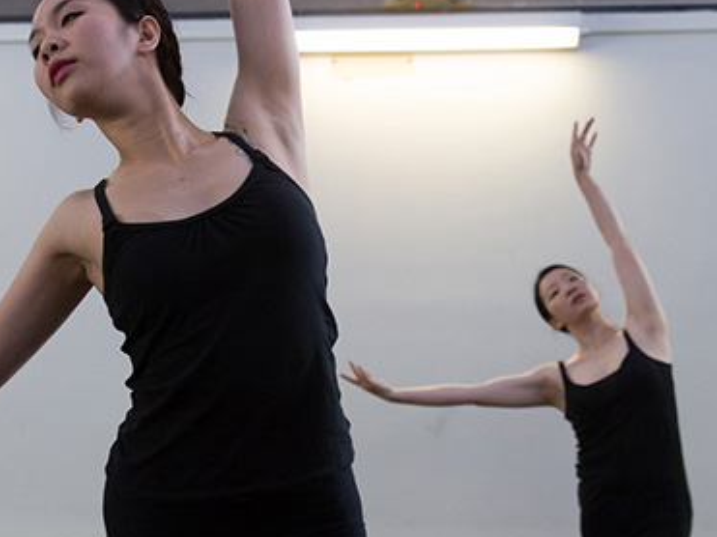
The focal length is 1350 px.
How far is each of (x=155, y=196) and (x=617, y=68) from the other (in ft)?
12.2

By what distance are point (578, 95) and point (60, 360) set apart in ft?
6.87

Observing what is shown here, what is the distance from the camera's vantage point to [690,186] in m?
4.87

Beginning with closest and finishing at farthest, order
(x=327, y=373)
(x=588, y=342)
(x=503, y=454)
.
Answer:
1. (x=327, y=373)
2. (x=588, y=342)
3. (x=503, y=454)

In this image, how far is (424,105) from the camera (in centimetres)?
491

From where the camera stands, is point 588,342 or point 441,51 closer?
point 588,342

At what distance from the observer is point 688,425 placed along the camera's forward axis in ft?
15.7

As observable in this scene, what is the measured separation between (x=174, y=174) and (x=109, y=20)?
0.18m

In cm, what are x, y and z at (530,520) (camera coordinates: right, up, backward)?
(59, -87, -474)

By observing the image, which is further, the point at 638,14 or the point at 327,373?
the point at 638,14

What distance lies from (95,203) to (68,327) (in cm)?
350

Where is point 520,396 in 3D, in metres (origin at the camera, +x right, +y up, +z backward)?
(0.47, -0.37, -3.97)

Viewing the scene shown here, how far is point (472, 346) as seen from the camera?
4.82 m

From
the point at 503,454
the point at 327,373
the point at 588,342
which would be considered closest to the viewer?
the point at 327,373

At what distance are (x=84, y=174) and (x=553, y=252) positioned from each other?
1720mm

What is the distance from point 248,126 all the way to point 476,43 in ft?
11.1

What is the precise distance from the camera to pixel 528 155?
4898 mm

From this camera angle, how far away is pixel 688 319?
4.80 metres

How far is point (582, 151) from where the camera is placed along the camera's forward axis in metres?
3.86

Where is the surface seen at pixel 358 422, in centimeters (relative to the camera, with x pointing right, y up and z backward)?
(0, -54, -480)

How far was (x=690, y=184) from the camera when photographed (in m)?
4.87

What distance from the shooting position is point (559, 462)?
476 centimetres
